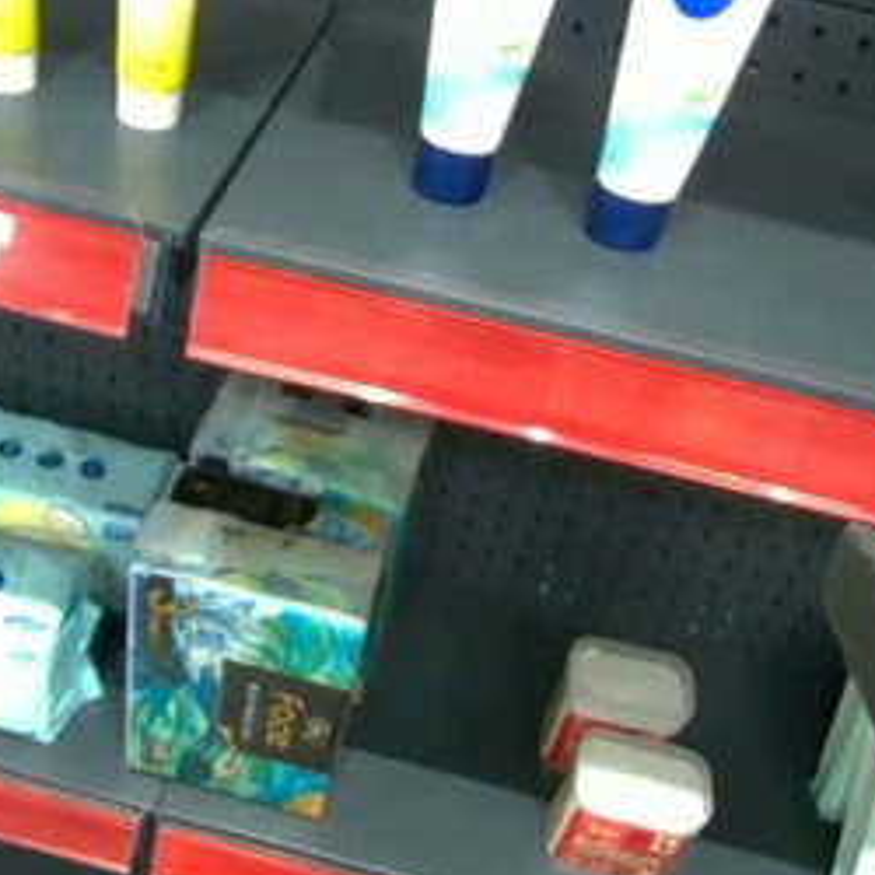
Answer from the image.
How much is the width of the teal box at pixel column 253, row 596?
0.129m.
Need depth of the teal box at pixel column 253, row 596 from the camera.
0.606m.
